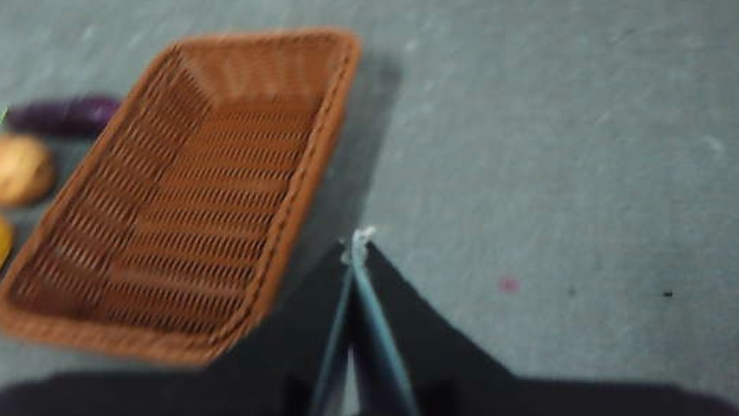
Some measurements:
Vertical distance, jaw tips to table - 0.24 meters
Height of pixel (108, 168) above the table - 0.05 meters
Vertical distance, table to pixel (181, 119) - 0.02 meters
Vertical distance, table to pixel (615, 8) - 0.00 meters
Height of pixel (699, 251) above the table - 0.00 meters
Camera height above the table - 0.35 meters
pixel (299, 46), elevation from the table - 0.06 meters
